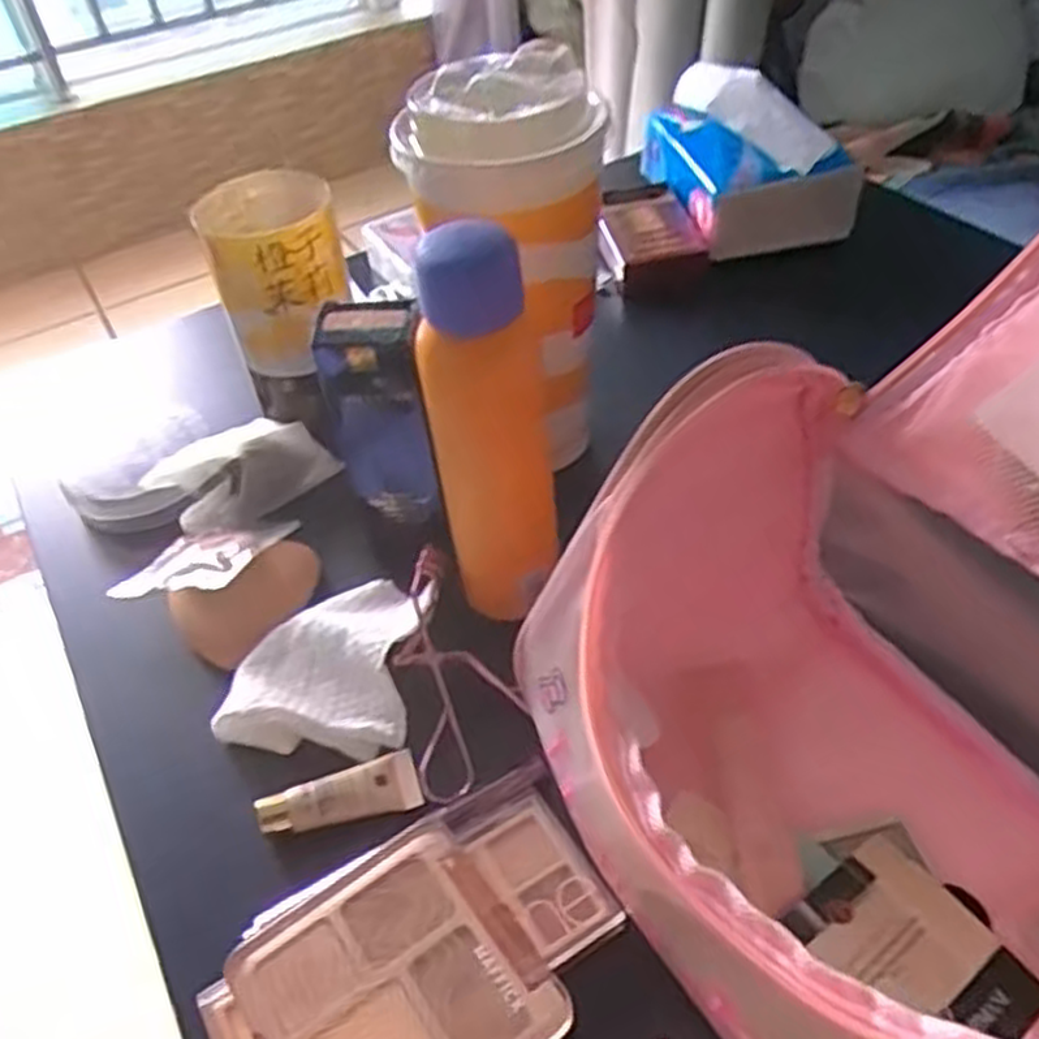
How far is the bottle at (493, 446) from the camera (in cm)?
34.1
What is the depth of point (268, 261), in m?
0.42
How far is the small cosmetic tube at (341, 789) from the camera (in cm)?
33.6
